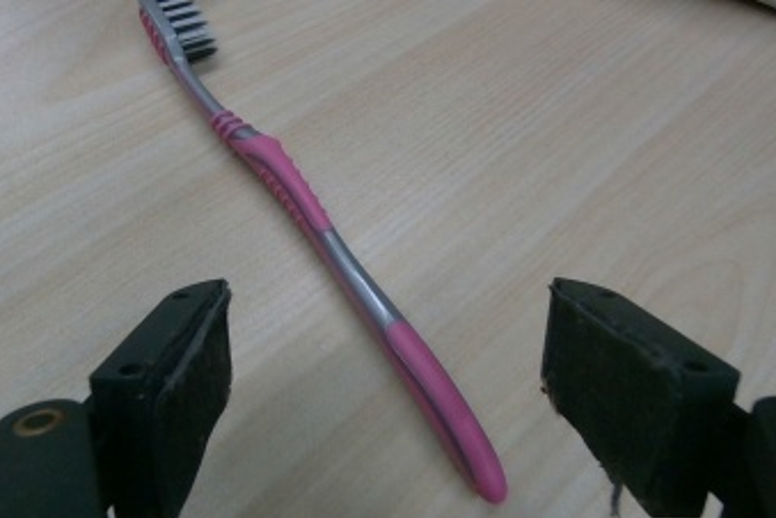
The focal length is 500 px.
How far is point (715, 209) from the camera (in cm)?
16.6
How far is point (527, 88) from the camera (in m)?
0.178
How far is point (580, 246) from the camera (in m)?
0.155
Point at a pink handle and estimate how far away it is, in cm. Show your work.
Location: (445, 409)
Endpoints: (391, 323), (503, 500)
Size in pixels = √((503 − 391)² + (500 − 323)²) = 209 px
Real size ≈ 5.0 cm
Distance = focal length × real size / size in pixels = 500 × 5.0 / 209 = 12.0 cm
